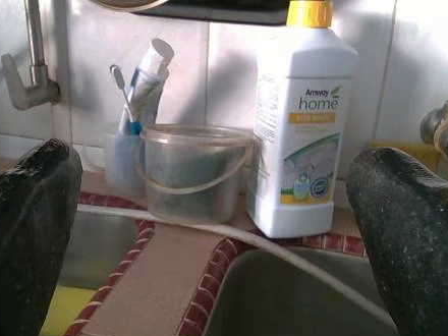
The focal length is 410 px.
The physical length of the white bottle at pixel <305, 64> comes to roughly 22.1 cm.
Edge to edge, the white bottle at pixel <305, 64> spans 8.3 cm.
